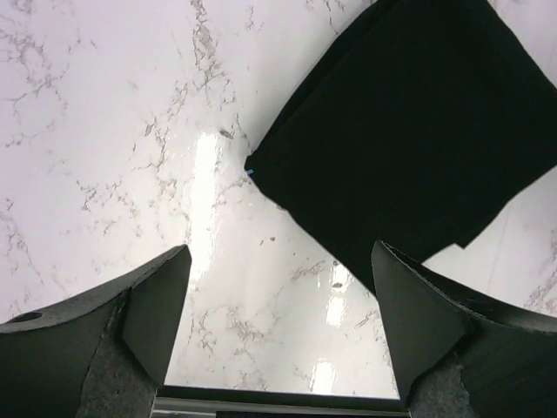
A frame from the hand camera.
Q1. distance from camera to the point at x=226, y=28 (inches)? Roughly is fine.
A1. ~12 in.

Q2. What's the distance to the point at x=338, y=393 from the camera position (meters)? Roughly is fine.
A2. ~0.39 m.

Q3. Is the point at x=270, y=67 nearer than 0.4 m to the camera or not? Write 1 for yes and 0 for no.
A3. 1

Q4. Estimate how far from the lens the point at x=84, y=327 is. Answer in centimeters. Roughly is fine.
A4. ~7 cm.

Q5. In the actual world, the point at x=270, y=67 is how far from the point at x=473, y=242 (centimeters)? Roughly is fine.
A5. ~27 cm.

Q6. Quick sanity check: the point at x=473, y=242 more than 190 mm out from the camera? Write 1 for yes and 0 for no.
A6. 1

